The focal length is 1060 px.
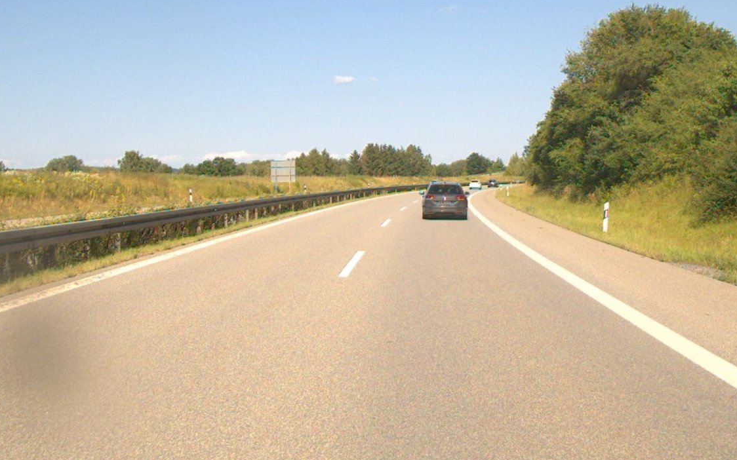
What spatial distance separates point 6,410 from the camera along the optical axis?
23.2 ft

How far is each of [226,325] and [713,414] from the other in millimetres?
5504

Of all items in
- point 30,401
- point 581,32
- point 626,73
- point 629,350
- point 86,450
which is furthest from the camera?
point 581,32

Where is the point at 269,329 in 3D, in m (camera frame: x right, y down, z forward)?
(-1.00, 0.95, 10.79)

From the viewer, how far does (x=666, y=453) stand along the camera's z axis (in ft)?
19.6

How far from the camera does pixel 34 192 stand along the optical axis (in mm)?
64398

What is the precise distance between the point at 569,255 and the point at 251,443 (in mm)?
16389

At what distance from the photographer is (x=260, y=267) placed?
59.8 ft

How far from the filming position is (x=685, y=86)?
4618cm

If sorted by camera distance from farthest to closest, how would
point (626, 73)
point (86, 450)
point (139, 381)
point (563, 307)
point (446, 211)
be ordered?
point (626, 73), point (446, 211), point (563, 307), point (139, 381), point (86, 450)

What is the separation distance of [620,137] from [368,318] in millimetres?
43405

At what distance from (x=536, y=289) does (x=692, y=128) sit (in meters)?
26.4

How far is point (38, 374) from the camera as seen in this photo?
8.24m

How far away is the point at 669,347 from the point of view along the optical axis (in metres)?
9.78

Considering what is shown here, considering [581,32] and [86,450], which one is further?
[581,32]

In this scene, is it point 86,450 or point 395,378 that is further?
point 395,378

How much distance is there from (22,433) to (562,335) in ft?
18.8

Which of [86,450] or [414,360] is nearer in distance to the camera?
[86,450]

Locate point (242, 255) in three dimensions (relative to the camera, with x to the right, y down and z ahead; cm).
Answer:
(-244, 48, 2081)

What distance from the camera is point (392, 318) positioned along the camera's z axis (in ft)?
38.7

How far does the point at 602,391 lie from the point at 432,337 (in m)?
2.91

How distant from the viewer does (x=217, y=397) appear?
295 inches

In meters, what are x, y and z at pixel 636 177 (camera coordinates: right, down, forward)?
(12.48, -2.31, 48.71)
